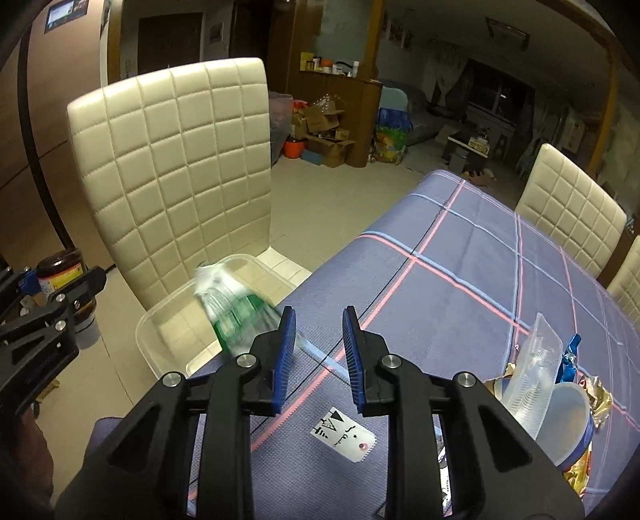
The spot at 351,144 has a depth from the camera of 2.16 meters.
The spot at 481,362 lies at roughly 0.19 meters from the camera.
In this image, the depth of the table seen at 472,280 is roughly 0.27 meters.
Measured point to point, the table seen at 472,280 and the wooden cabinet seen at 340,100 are 2.25 meters apart.
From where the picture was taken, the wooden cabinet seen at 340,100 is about 1.95 meters away.
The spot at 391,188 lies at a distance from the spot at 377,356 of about 2.18 meters.
